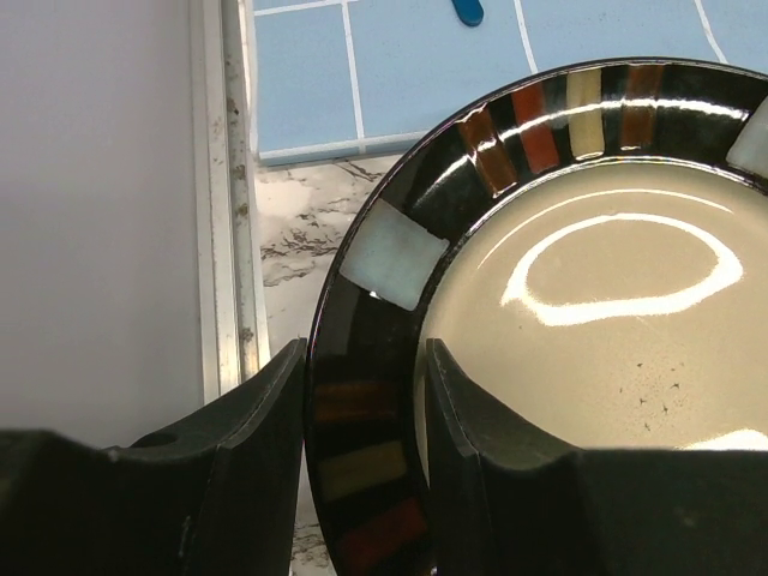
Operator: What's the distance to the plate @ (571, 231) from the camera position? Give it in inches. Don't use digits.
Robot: six inches
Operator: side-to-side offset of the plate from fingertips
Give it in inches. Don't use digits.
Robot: right: three inches
